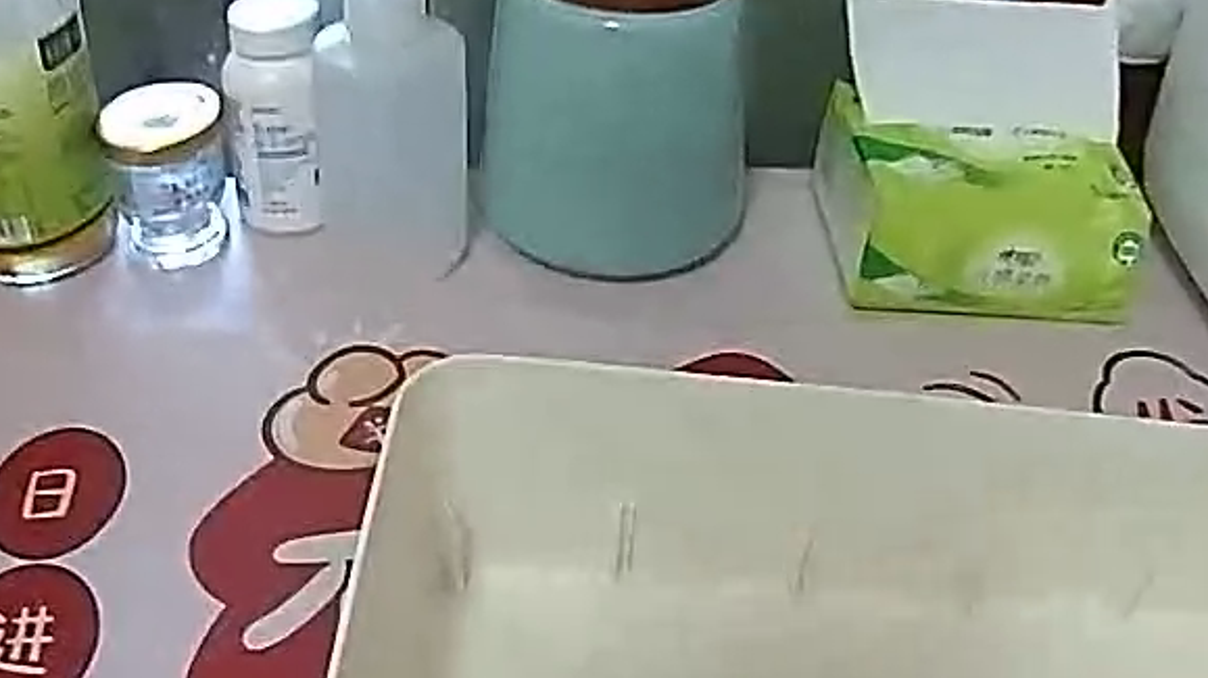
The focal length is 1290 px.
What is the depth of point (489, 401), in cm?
37.0
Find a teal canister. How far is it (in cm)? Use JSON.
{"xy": [614, 124], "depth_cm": 47.5}
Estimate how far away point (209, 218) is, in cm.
52.4
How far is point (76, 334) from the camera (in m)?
0.496
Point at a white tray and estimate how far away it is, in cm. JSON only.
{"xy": [871, 633], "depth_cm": 40.9}
